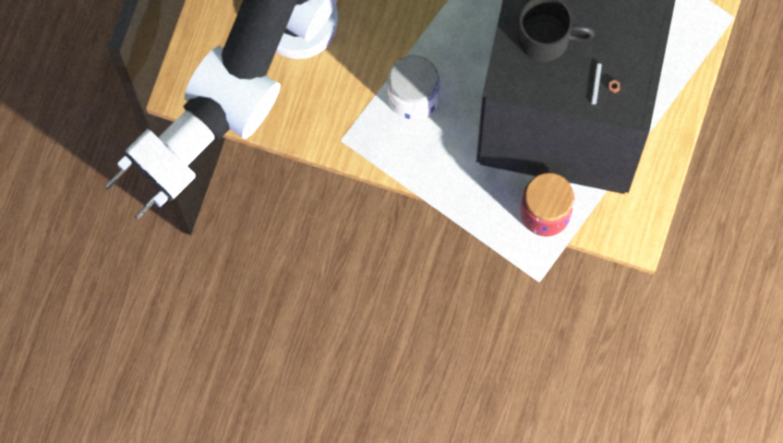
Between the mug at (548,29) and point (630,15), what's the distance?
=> approx. 13 centimetres
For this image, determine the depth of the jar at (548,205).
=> approx. 418 centimetres
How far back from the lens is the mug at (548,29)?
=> approx. 394 centimetres
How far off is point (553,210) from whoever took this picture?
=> approx. 417 centimetres
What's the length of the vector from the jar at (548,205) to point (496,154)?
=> approx. 13 centimetres
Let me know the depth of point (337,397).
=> approx. 518 centimetres
